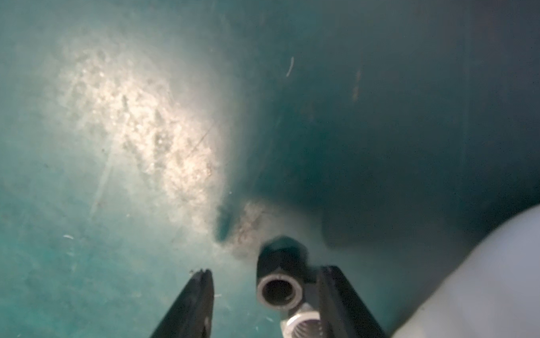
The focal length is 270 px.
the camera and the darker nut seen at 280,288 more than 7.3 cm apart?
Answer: Yes
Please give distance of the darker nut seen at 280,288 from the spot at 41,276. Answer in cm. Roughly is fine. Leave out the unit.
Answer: 10
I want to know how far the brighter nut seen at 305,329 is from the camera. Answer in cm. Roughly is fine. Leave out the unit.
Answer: 11
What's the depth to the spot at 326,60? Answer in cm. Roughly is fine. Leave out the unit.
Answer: 8
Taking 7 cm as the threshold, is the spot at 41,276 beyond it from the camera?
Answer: Yes
